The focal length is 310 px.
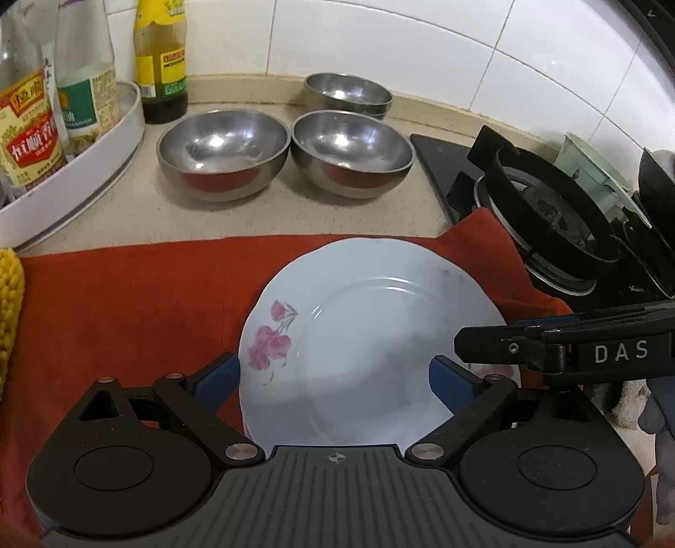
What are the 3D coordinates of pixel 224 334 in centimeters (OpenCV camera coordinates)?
(-6.6, 2.9, 17.5)

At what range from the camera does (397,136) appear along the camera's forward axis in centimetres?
26.6

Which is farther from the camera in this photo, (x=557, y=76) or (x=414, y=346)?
(x=557, y=76)

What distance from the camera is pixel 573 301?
24.8cm

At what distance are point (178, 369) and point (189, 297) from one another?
0.048 metres

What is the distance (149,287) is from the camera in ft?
0.592

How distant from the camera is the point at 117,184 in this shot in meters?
0.233

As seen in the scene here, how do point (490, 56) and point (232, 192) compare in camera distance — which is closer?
point (232, 192)

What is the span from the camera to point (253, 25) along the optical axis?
0.267 m

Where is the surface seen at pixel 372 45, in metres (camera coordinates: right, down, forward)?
(0.044, -0.299, 0.310)

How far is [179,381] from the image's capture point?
0.294ft

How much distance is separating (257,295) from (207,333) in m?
0.040

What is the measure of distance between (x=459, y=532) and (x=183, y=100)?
42.2 cm

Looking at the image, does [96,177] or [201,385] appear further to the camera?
[96,177]

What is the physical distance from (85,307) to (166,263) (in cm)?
6.8

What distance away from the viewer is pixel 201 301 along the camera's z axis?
0.603 ft

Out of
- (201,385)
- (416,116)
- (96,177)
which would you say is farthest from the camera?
(416,116)

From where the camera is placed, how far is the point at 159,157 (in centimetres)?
19.2

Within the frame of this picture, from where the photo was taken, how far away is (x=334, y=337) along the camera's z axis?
165 millimetres

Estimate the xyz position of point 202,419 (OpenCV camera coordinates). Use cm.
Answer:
(-3.4, 3.5, 7.0)

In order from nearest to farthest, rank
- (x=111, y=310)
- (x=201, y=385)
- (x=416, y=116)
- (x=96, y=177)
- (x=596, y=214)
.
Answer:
(x=201, y=385)
(x=111, y=310)
(x=96, y=177)
(x=596, y=214)
(x=416, y=116)

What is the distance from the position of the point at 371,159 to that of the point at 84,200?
0.265m

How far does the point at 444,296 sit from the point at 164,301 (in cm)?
17.4
